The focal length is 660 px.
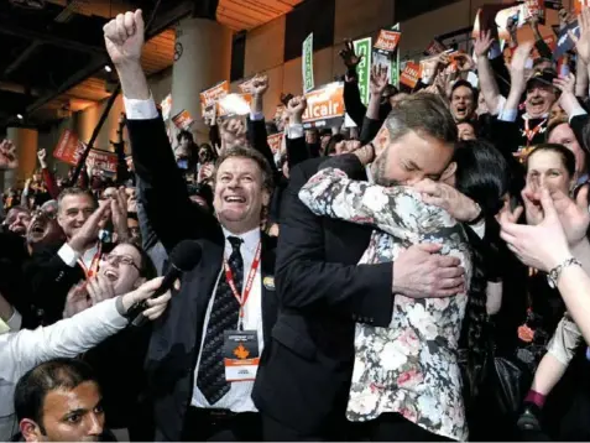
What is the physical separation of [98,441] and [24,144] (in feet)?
68.8

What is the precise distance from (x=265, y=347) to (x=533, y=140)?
2431 millimetres

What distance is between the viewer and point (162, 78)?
55.5 feet

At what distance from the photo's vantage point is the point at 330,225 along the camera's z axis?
1797mm

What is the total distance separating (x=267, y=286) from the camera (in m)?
2.33

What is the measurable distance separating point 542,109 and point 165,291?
276 centimetres

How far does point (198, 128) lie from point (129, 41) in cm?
920

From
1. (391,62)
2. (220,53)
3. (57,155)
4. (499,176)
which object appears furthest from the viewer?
(220,53)

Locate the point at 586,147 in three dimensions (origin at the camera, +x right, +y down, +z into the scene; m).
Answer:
(1.28, -0.32, 2.84)

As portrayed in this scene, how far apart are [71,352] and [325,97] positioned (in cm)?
375

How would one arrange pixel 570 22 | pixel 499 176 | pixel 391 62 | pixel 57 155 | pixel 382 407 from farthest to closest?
pixel 57 155, pixel 391 62, pixel 570 22, pixel 499 176, pixel 382 407

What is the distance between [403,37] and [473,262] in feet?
29.0

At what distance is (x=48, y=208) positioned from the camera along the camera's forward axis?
513cm

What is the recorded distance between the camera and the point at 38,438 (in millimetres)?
2222

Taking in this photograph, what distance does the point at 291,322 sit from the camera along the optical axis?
1808mm

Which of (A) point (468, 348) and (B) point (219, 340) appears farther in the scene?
(B) point (219, 340)

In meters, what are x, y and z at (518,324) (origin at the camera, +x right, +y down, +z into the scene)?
(0.82, 0.38, 2.39)

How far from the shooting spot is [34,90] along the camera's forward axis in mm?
19411

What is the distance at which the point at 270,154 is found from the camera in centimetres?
384

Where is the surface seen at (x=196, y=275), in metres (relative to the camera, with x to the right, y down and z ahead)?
(-0.35, 0.19, 2.36)

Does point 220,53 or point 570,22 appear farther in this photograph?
point 220,53

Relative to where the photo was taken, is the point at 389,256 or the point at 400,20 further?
the point at 400,20

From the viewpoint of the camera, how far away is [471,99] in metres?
4.18
